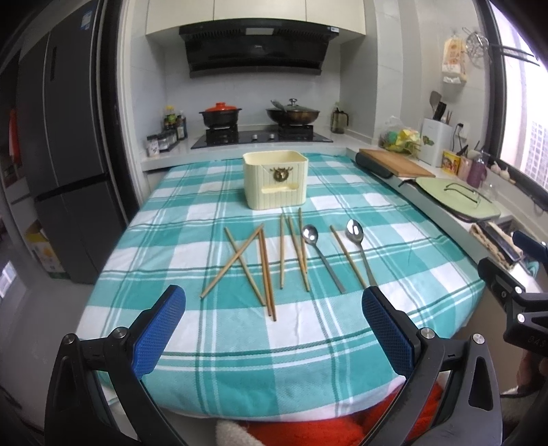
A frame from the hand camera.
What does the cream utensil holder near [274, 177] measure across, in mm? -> 162
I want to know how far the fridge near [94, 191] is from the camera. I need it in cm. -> 79.6
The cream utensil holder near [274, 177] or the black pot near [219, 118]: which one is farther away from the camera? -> black pot
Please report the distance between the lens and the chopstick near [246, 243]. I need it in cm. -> 42.4
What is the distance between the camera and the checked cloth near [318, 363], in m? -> 0.225
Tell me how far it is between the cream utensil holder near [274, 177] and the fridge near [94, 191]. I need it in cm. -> 97.3
